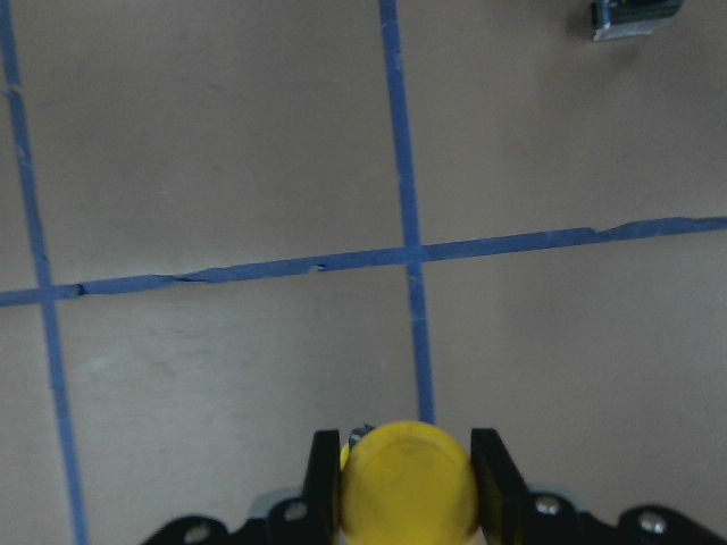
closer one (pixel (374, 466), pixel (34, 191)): Pixel (374, 466).
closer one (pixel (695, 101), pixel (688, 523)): Pixel (688, 523).
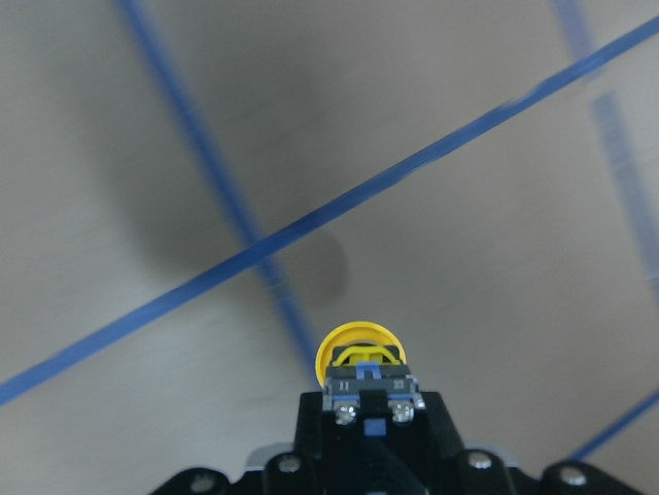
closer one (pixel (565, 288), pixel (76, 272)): Pixel (76, 272).
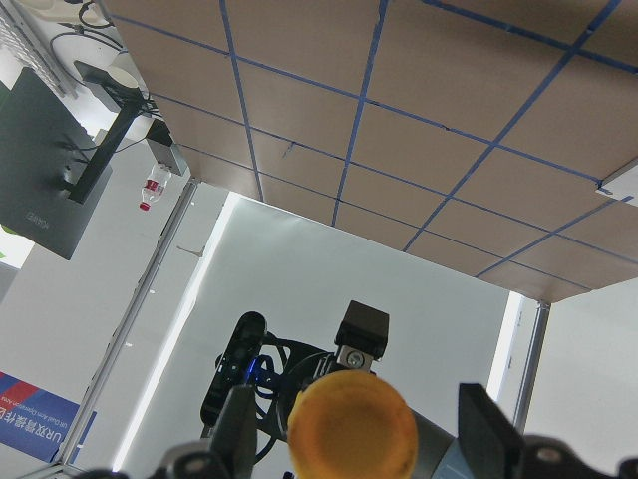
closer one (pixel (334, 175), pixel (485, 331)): Pixel (334, 175).
